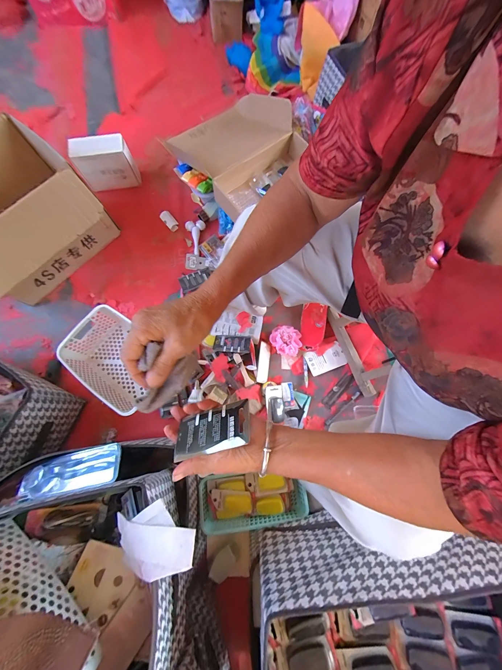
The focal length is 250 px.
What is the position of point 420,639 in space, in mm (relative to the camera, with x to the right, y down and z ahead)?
(295, 529, 434)

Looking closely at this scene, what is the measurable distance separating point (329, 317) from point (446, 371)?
0.571 meters

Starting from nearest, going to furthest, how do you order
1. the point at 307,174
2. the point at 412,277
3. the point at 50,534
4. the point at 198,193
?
the point at 412,277 < the point at 307,174 < the point at 50,534 < the point at 198,193

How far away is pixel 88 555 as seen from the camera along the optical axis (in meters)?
0.415

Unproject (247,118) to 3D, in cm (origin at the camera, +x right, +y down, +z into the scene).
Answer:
(-1.1, -78.1, 90.0)

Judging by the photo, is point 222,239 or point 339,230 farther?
point 222,239

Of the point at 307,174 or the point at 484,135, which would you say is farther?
the point at 307,174

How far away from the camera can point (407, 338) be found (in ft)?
0.867

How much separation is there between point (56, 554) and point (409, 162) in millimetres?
679

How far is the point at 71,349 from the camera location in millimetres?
704

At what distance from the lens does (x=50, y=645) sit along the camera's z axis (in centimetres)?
28.0

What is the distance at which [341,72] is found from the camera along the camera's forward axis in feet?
2.780

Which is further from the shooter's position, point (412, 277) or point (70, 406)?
point (70, 406)

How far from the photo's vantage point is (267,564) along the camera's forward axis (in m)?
0.418

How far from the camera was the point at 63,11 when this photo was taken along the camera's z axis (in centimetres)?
111.6

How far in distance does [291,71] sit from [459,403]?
58.39 inches

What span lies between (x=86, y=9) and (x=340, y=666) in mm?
2373

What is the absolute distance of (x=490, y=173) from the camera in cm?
13.9

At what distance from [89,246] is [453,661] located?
50.22 inches

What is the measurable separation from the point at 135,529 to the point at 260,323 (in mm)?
521

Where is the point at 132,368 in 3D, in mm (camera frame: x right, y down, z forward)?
(-119, 34, 250)

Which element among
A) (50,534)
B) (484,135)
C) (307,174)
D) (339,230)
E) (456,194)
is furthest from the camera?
(50,534)

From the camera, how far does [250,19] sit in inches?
44.24
